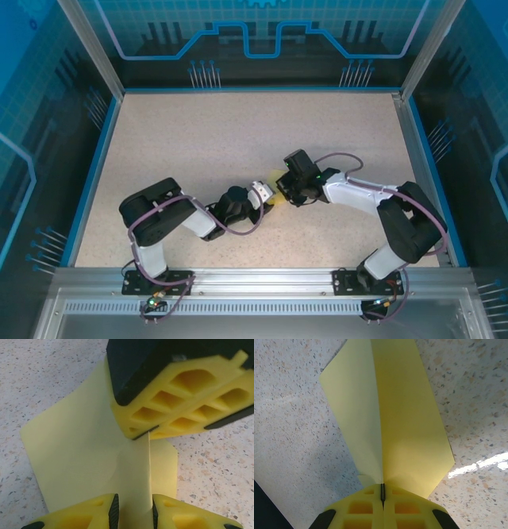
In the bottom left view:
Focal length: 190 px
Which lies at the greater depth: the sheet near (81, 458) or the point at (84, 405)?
point at (84, 405)
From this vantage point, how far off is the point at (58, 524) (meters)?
0.06
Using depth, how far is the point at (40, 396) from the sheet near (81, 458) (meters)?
0.10
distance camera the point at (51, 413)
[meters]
0.17
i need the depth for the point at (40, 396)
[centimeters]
19
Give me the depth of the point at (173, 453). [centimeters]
14
